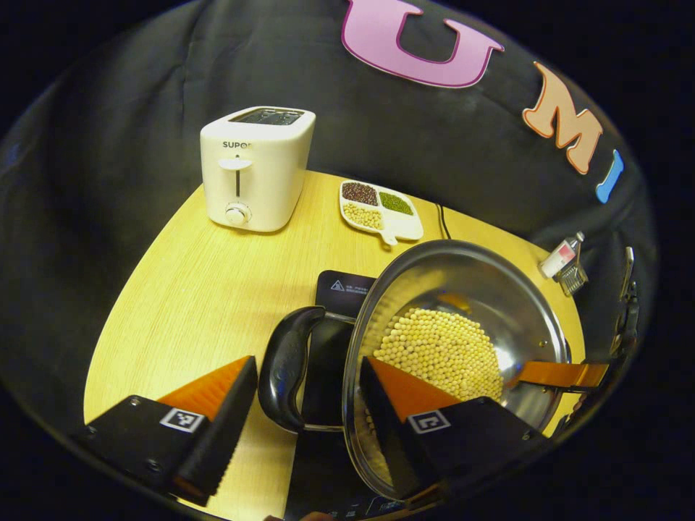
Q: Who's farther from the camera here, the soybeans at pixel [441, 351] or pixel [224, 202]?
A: pixel [224, 202]
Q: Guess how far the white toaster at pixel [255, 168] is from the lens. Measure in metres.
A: 0.212
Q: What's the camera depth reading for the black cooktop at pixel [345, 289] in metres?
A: 0.212
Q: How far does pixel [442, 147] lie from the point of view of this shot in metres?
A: 0.386
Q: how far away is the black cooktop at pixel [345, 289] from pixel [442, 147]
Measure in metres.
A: 0.389
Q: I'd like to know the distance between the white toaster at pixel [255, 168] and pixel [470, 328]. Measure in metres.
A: 0.301
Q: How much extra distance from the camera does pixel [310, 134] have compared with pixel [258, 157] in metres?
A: 0.090
